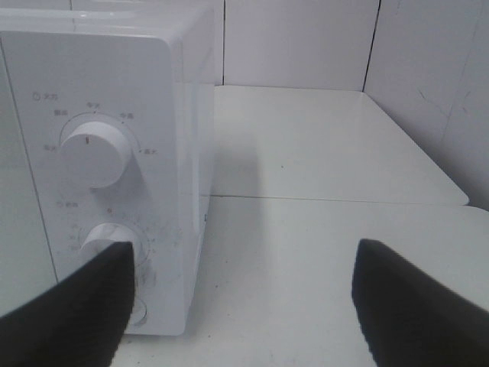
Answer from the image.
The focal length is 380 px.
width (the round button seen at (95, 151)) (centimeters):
3.6
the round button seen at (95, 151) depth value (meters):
0.221
